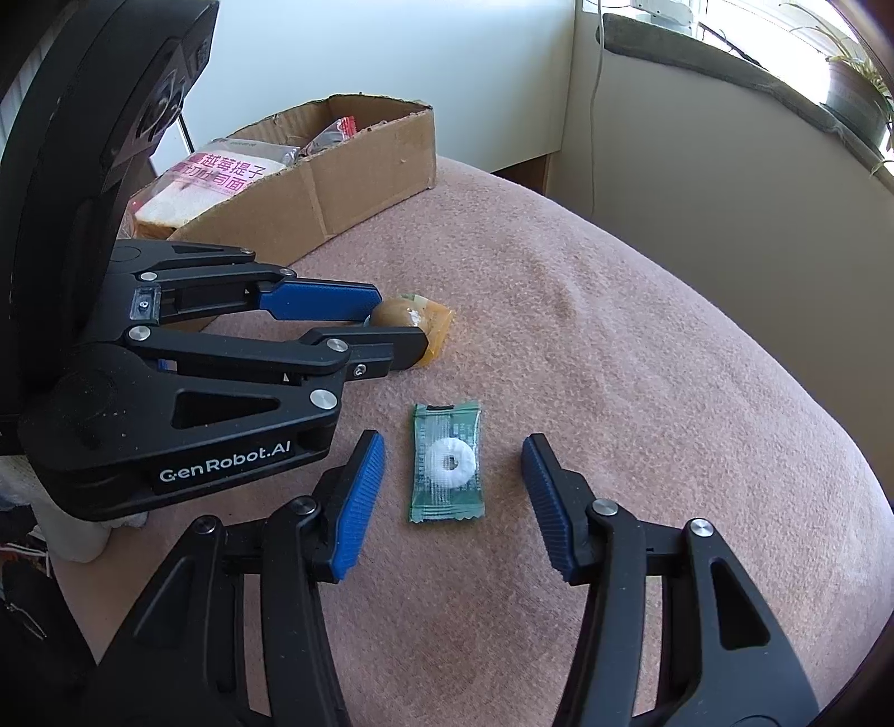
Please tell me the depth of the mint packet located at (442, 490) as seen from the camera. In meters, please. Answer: Roughly 0.110 metres
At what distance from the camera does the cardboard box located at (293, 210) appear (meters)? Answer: Roughly 0.164 metres
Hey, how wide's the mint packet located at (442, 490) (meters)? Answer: Roughly 0.023 metres
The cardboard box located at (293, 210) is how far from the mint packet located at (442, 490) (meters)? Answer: Roughly 0.160 metres
